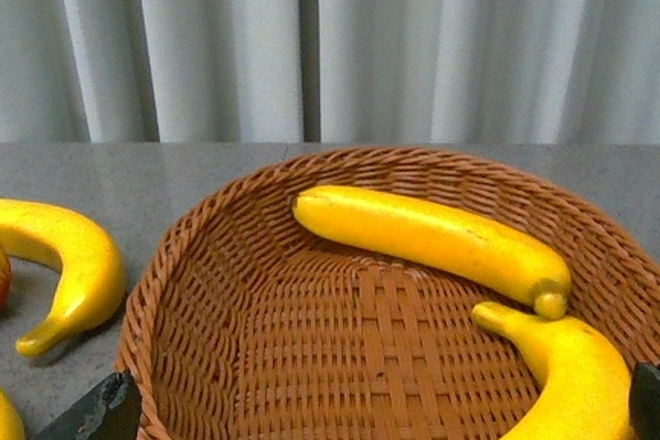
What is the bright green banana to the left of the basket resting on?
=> The banana left of the basket is yellow, not green, and it rests on a grey surface.
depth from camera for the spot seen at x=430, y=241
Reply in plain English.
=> The depth is 378mm.
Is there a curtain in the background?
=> Yes, there is.
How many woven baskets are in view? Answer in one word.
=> One
